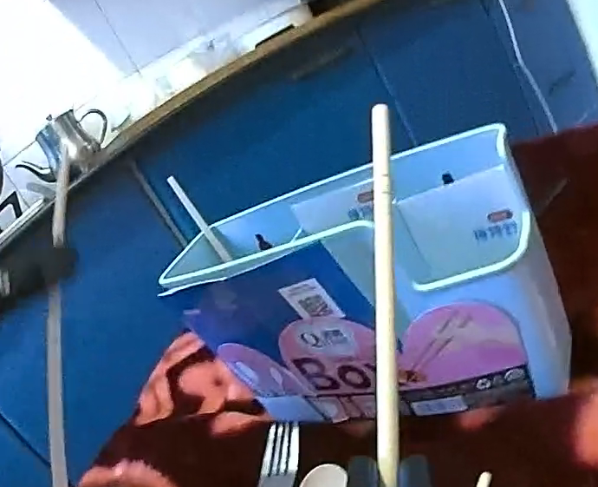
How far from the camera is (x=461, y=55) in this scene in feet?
3.476

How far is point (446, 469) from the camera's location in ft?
0.691

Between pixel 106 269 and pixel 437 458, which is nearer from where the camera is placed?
pixel 437 458

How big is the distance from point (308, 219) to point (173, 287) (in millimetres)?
81

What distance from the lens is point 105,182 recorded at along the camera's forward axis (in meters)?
0.730

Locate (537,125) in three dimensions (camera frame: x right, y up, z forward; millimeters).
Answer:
(572, 310, 1199)

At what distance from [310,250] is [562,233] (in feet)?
0.656

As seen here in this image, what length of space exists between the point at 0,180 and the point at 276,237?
0.762m

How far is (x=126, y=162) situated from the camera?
2.446ft

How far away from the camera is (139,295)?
2.498 feet

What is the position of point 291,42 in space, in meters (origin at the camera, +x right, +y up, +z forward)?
(-0.021, 0.334, 0.840)

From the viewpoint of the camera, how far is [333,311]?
0.727 ft

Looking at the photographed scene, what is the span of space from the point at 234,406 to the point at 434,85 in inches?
33.07

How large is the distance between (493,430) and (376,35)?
0.878 meters

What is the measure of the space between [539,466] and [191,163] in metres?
0.696

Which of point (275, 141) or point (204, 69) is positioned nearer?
point (275, 141)

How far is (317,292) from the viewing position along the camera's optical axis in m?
0.217

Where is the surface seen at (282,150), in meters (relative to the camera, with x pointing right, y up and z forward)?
(-0.029, 0.153, 0.869)

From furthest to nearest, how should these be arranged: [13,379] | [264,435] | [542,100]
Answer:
[542,100] > [13,379] > [264,435]

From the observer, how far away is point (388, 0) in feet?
3.136

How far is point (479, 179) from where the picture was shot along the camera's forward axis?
235 mm

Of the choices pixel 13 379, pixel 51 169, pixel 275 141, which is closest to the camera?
pixel 13 379

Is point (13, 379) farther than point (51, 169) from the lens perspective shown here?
No
